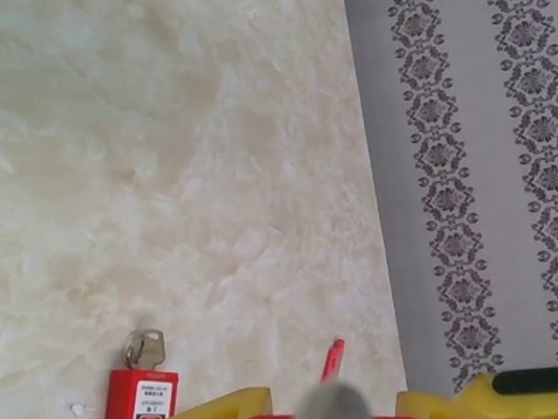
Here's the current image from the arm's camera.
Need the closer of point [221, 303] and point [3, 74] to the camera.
point [3, 74]
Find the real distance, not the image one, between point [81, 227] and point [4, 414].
11.4 centimetres
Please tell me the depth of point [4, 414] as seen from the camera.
29.9 centimetres
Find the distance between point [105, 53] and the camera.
40.0 centimetres
